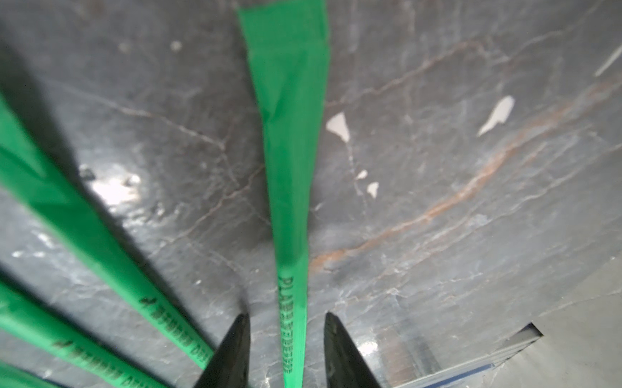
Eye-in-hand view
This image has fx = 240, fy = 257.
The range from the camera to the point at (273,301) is 3.9 inches.
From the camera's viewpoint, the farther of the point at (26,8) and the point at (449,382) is the point at (449,382).
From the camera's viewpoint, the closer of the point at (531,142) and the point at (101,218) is the point at (101,218).
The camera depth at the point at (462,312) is 7.2 inches.
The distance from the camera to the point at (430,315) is 6.6 inches.
